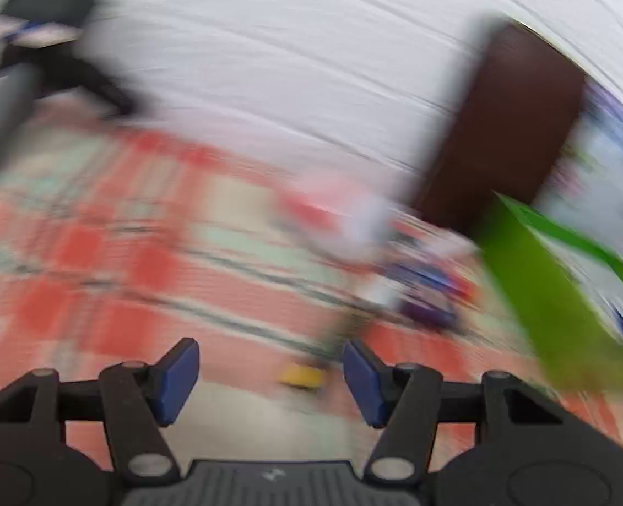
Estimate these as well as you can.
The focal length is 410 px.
1. So how far is pixel column 75, row 377 from pixel column 212, row 205, in millimeters? Roughly is fine. Digits only.
175
2. What's the spatial distance between pixel column 122, row 342 and pixel column 611, row 260, in millimeters? Roughly is fine. Digits only.
614
3. Okay, pixel column 581, row 366 versus pixel column 611, row 260: which one's closer to the camera?
pixel column 581, row 366
4. How far into the scene is pixel column 43, row 173, counting from the camera, in millimeters? Roughly is fine. Digits only.
243
5. Estimate depth: pixel column 75, row 377. Answer in millimeters. Roughly is fine. Digits only.
150
6. What's the depth to pixel column 122, row 342, in millimeters? Roughly is fine. Digits only.
175
